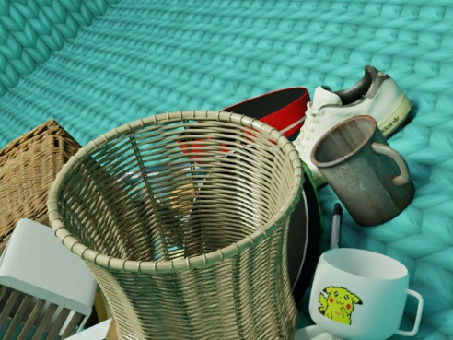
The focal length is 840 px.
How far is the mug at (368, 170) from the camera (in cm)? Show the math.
Edges: (333, 126), (397, 215)
Physical size ~ 13.1 cm
Size in the image = sqrt((397 - 333)**2 + (215 - 126)**2) = 110 px
Distance = focal length * physical size / size in the image = 840 * 13.1 / 110 = 100.0 cm
